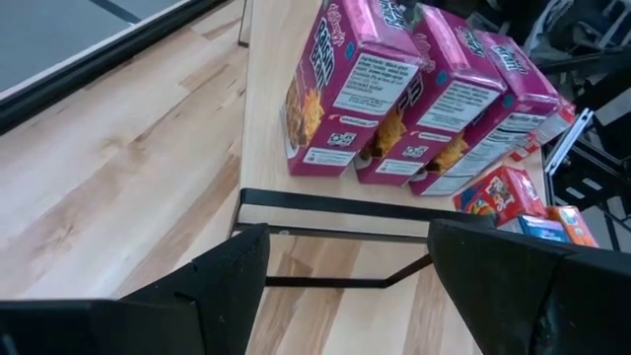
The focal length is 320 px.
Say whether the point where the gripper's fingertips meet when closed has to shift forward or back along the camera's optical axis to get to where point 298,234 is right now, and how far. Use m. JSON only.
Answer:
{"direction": "forward", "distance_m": 0.126}

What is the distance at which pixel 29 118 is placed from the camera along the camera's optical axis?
13.37 inches

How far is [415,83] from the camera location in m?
0.205

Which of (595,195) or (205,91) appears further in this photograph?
(595,195)

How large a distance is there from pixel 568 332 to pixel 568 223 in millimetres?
437

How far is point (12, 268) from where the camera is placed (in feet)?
0.885

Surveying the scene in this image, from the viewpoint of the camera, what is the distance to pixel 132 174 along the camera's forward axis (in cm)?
35.3

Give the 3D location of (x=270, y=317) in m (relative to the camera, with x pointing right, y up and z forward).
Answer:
(-0.050, -0.142, 0.331)

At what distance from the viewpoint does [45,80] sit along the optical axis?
35.6 centimetres

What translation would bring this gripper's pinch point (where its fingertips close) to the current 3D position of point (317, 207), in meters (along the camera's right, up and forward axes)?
(-0.010, 0.001, 0.099)

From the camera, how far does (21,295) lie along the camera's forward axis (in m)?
0.263

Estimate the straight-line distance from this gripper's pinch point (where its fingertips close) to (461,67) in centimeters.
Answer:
13.1

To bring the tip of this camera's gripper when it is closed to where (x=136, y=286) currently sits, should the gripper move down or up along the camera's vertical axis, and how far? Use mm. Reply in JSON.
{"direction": "down", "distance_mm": 81}

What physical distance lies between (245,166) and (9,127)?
0.279 metres

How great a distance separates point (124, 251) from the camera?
0.310 meters

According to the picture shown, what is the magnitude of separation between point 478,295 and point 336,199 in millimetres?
139

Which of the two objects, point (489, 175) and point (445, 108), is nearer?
point (445, 108)

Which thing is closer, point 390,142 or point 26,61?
point 390,142

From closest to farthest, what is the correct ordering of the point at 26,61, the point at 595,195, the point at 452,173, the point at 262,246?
the point at 262,246, the point at 452,173, the point at 595,195, the point at 26,61

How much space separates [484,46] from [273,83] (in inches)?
7.02

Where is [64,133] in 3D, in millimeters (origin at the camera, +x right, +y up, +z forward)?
(-279, 51, 347)

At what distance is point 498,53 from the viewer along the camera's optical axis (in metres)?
0.209

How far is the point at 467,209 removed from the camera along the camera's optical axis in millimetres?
455

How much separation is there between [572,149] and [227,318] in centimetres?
95.2

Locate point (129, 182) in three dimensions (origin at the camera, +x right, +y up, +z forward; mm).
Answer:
(-207, -3, 347)

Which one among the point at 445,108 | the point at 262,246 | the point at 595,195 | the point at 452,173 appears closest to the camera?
the point at 262,246

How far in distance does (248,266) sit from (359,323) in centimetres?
31.8
